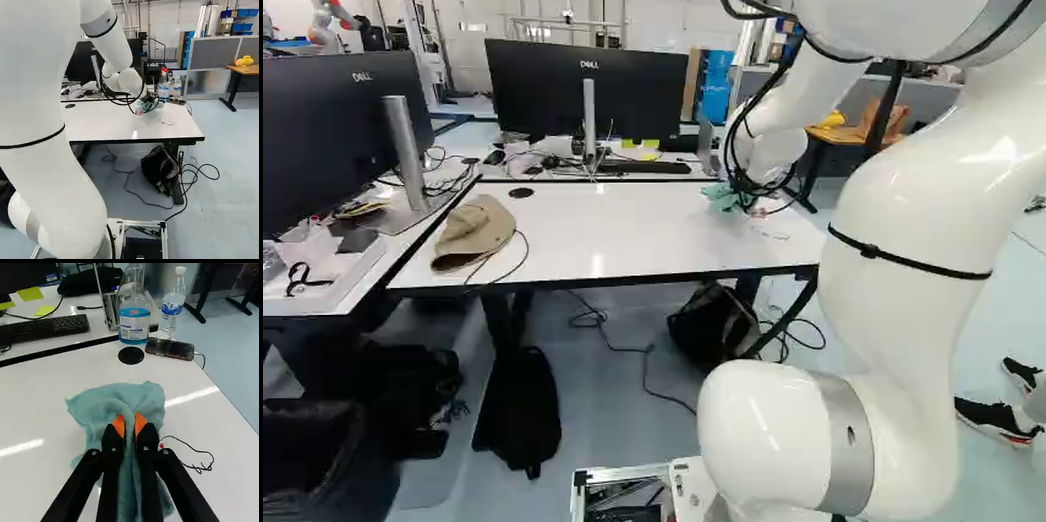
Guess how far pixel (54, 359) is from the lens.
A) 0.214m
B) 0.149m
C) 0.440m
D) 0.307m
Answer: C)
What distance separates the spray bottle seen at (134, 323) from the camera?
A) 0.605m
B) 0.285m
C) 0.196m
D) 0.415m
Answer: D)
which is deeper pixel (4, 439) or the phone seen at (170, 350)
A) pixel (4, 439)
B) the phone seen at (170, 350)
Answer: B)
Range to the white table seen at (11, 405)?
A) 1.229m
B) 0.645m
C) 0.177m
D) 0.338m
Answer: D)
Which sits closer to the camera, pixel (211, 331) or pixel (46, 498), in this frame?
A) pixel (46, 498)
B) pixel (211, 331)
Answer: A)
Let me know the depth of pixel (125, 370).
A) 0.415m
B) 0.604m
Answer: A)
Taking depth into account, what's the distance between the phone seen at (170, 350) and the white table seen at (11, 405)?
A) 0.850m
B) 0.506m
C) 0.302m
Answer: B)
